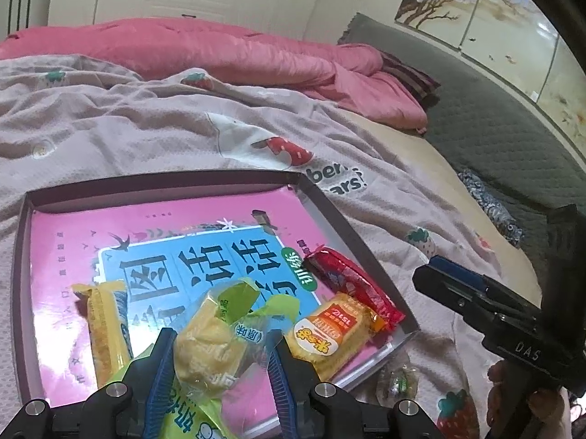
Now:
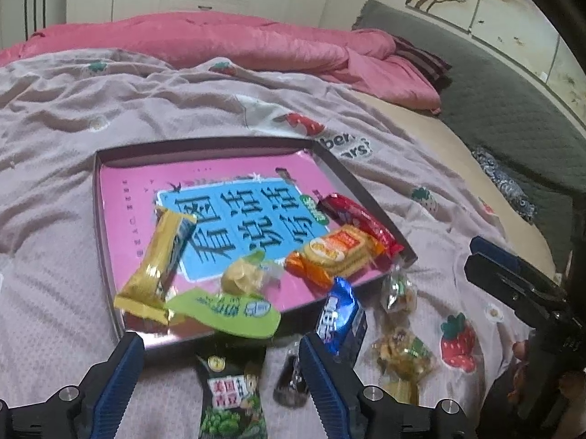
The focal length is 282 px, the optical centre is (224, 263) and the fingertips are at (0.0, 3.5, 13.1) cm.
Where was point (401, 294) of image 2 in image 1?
[403, 390]
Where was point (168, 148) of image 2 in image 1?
[117, 186]
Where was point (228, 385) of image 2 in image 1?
out of view
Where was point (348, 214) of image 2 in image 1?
[342, 277]
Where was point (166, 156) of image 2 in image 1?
[114, 197]
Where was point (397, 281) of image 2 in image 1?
[400, 377]
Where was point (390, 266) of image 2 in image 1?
[388, 339]
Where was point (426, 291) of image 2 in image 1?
[425, 366]
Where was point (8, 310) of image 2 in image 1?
out of view
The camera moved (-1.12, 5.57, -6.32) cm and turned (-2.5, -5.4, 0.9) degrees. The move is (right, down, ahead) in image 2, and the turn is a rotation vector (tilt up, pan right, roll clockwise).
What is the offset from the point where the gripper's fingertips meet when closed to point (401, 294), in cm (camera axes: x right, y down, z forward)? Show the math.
Match in image 1: (403, 390)
Lens distortion: too large to triangulate
Depth: about 21.2 cm
Right of the camera: about 15.7 cm
Down from the camera: about 2.7 cm
From the fingertips = (right, down, depth) - fingertips = (15.7, 2.7, 21.2) - (0.0, 3.5, 13.1) = (15.7, -0.8, 8.1) cm
Between the fingers? no
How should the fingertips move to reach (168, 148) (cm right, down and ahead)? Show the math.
Match in image 1: (117, 186)
Lens distortion: too large to triangulate
Depth: about 30.3 cm
Right of the camera: about -6.5 cm
Down from the camera: about -13.4 cm
From the fingertips = (right, down, depth) - fingertips = (-6.5, -13.4, 30.3) - (0.0, 3.5, 13.1) = (-6.5, -16.9, 17.2) cm
Between the fingers? no
